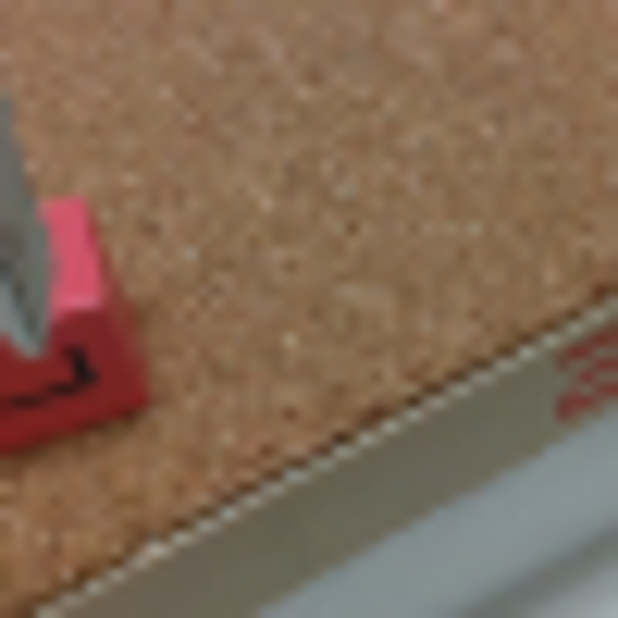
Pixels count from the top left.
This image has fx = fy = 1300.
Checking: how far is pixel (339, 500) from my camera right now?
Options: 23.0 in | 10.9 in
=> 10.9 in
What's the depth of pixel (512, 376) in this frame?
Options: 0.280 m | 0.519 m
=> 0.280 m
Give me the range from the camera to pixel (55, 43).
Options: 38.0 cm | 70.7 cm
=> 38.0 cm
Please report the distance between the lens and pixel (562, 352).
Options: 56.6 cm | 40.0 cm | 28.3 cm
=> 28.3 cm
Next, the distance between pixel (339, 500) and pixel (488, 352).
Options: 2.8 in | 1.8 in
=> 1.8 in
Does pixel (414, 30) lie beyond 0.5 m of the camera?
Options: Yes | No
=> No
